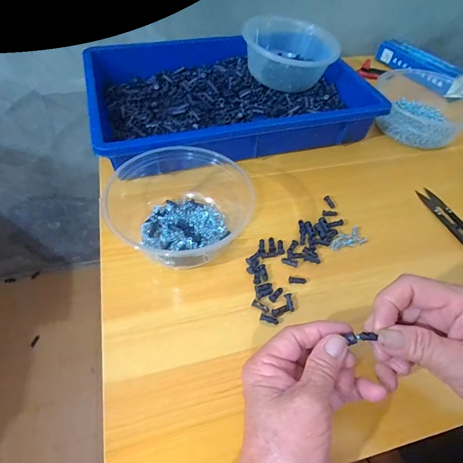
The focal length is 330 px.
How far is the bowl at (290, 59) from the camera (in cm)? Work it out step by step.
Edge pixels: (247, 54), (340, 54)
True size ≈ 14.0 cm
Apparent size = 340 - 247 = 93 px
Distance from the camera = focal length · true size / apparent size = 330 · 14.0 / 93 = 49.7 cm
